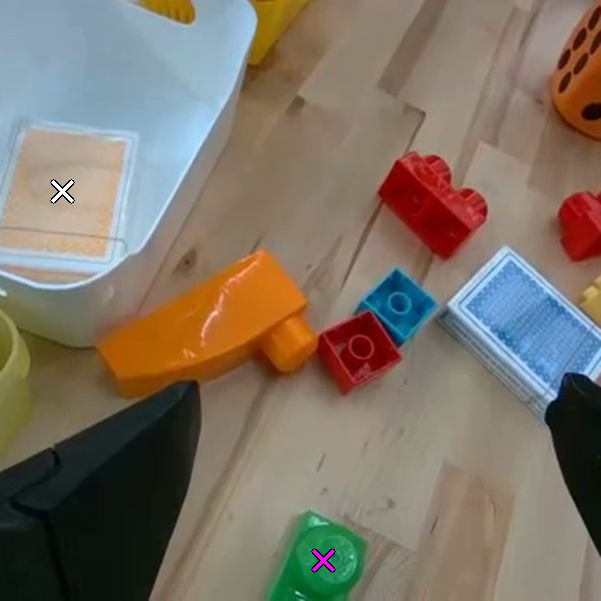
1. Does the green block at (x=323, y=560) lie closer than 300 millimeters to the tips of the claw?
yep
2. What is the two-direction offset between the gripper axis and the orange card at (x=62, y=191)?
146 millimeters to the left, then 16 millimeters up
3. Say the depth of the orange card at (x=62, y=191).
276 millimeters
